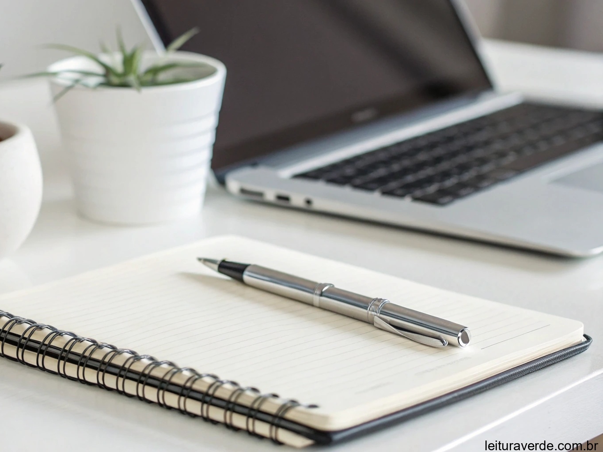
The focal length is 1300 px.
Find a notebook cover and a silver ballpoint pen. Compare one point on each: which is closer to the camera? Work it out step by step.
Notebook cover: at (281, 420), depth ≈ 46.6 cm
Silver ballpoint pen: at (347, 303), depth ≈ 54.5 cm
Compare the depths: 46.6 < 54.5
Closer: notebook cover
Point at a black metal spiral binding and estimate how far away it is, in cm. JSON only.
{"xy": [105, 364], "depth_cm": 50.8}
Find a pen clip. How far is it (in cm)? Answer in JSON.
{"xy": [410, 334], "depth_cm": 52.3}
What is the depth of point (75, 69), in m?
0.730
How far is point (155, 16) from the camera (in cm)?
78.2
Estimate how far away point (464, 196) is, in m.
0.721
